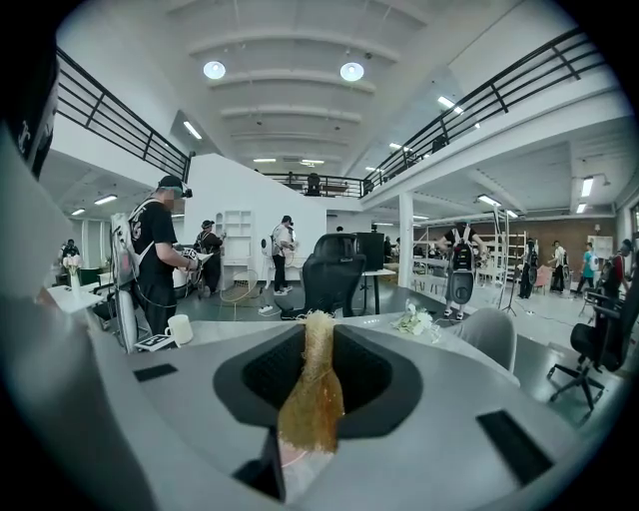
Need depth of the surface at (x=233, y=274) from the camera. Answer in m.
Estimated at 3.162 metres.
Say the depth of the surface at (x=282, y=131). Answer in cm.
Somewhere near 461.1 centimetres.
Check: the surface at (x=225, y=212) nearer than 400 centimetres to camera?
Yes.
